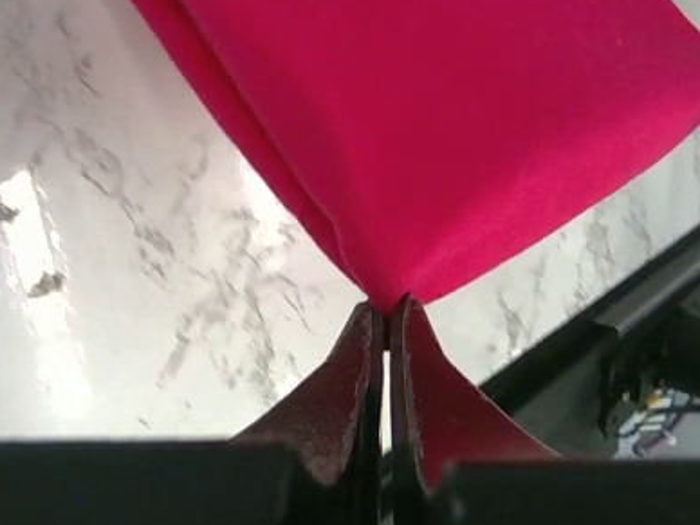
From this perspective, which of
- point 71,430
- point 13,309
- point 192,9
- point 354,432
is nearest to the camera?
point 354,432

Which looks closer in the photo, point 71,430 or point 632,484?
point 632,484

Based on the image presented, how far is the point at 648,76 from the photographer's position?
0.749 ft

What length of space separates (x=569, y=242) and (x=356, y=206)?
0.994 feet

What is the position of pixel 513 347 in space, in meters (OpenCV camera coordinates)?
(0.096, 0.049, 0.412)

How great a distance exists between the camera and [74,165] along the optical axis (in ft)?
0.686

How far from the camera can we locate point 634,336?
20.30 inches

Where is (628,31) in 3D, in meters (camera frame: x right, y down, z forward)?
(0.097, -0.081, 0.237)

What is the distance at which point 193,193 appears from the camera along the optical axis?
9.42 inches

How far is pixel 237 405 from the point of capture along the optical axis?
10.86 inches

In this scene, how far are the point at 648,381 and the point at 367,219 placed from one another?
0.471m

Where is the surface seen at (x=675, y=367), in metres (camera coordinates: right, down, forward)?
(0.252, 0.081, 0.536)

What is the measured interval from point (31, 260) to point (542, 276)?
0.293m

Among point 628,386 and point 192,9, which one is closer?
point 192,9

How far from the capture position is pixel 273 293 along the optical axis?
0.274 metres

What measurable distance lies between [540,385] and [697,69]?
0.826ft

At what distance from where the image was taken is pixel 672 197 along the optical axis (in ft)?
1.740

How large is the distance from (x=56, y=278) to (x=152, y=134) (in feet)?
0.170

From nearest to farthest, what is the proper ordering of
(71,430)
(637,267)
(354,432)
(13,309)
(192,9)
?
(354,432), (192,9), (13,309), (71,430), (637,267)

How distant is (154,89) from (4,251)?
0.064m

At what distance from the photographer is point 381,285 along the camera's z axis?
5.80 inches

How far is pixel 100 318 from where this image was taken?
8.95 inches

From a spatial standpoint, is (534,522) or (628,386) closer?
(534,522)
